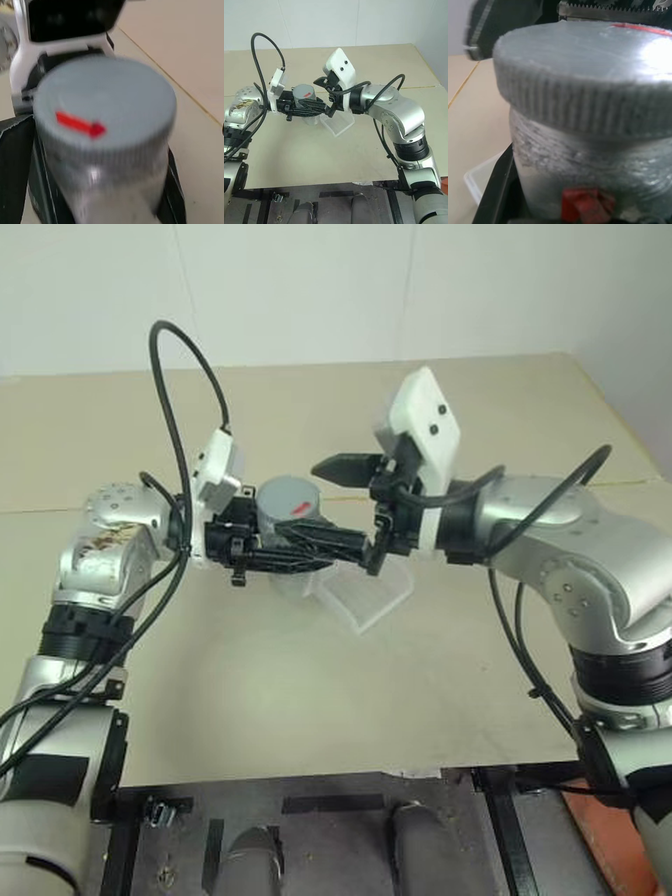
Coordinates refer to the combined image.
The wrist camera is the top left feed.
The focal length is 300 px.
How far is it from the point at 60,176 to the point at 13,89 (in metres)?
0.087

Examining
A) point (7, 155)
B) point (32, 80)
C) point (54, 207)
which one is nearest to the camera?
point (7, 155)

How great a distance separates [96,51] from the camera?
0.160 meters

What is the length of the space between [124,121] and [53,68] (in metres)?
0.071

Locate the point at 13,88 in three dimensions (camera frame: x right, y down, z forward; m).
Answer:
(-0.056, -0.013, 0.167)

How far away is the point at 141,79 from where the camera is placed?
0.105 meters

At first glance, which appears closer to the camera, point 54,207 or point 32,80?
point 54,207

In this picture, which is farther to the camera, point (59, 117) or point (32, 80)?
point (32, 80)

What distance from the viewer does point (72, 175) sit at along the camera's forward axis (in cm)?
9.2

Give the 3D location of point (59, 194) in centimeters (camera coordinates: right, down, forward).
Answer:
(-1.8, 2.9, 10.6)

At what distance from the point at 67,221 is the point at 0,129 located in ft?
0.150

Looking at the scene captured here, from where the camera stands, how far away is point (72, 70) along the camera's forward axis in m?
0.113

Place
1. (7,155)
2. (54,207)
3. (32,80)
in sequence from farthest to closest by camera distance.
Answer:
(32,80)
(54,207)
(7,155)

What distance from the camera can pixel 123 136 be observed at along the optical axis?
86mm

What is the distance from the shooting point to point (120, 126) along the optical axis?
0.089 metres

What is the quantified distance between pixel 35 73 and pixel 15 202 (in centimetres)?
9.6

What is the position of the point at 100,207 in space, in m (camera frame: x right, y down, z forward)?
(-0.004, 0.030, 0.095)

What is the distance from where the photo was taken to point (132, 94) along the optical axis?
9.9cm

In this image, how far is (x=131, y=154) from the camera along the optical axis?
0.087m

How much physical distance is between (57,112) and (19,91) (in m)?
0.082

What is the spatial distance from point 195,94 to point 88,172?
1.254 feet

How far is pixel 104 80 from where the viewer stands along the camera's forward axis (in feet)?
0.347
